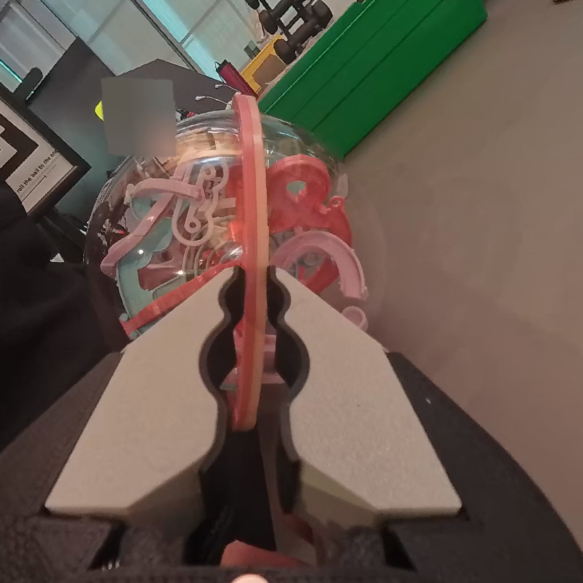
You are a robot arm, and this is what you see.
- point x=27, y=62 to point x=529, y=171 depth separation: 406.5 cm
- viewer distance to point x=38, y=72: 329.8 cm
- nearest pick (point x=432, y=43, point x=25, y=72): point x=432, y=43
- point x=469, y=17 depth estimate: 49.8 cm
